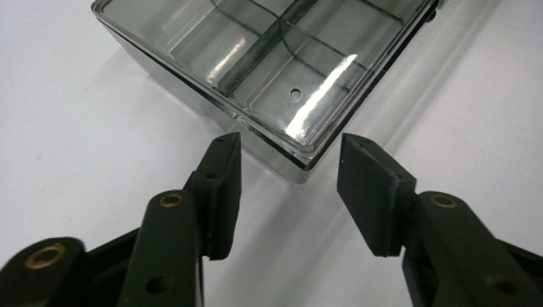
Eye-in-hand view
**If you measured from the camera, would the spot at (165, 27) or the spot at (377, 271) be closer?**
The spot at (377, 271) is closest.

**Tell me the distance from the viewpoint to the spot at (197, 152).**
About 6.0 inches from the camera.

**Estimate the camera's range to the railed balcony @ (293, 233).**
There isn't a railed balcony in this view.

